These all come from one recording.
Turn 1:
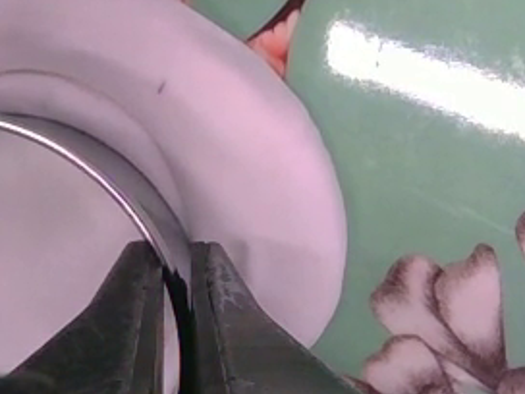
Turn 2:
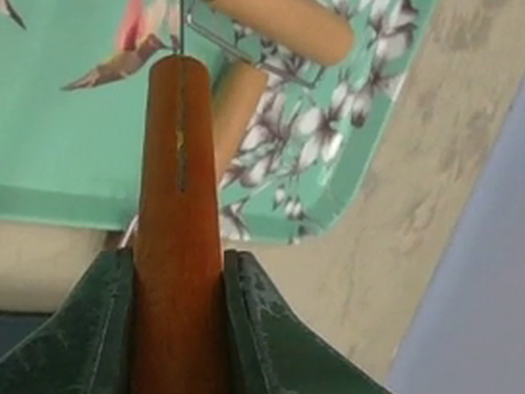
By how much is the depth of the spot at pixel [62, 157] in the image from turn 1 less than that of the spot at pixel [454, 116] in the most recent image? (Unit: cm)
48.9 cm
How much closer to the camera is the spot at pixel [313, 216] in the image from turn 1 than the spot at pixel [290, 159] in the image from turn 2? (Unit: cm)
36.6 cm
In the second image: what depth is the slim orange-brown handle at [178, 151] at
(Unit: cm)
15.2 cm
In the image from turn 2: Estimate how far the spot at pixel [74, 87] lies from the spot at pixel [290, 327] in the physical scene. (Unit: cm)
31.5 cm
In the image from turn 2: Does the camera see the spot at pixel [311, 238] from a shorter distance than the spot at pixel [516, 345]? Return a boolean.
true
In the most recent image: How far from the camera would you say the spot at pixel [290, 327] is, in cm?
10.6 cm
